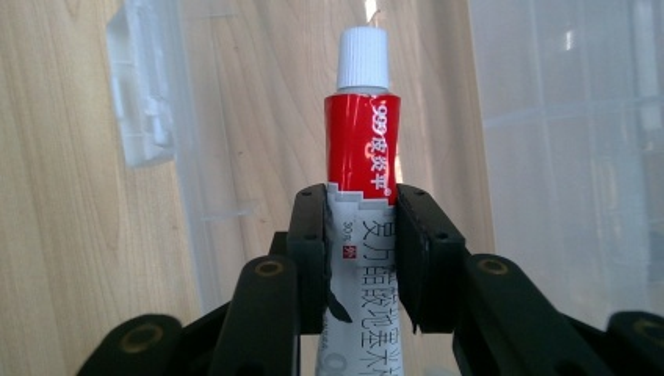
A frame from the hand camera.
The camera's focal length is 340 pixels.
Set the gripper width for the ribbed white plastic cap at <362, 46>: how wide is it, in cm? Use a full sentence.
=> The physical width of the ribbed white plastic cap at <362, 46> comes out to 1.4 centimetres.
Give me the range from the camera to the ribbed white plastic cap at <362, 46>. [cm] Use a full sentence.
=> In this image, the depth of the ribbed white plastic cap at <362, 46> is roughly 9.4 centimetres.
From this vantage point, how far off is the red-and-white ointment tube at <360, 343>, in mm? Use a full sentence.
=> From the lens, the red-and-white ointment tube at <360, 343> is about 94 millimetres away.
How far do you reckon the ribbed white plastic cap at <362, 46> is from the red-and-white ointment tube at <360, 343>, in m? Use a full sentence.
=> A string stretched from the ribbed white plastic cap at <362, 46> to the red-and-white ointment tube at <360, 343> would measure 0.083 metres.
